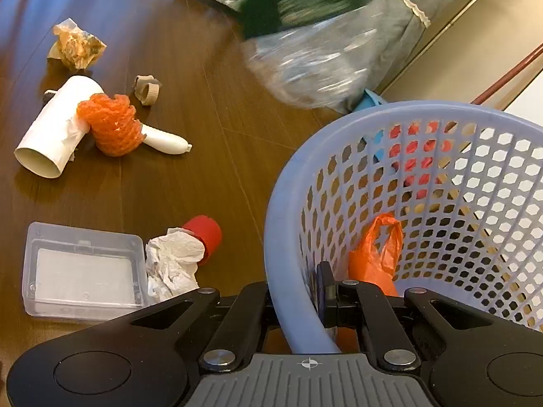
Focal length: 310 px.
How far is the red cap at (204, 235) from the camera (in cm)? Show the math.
Real span ≈ 3.3 cm
Opposite edges: (196, 216), (212, 253)
Apparent span = √((212 - 196)² + (253 - 216)²) = 40 px
Depth = focal length · real span / apparent span = 310 · 3.3 / 40 = 25.6 cm
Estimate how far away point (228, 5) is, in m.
0.775
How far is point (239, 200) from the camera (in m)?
0.327
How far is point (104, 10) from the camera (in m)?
0.401
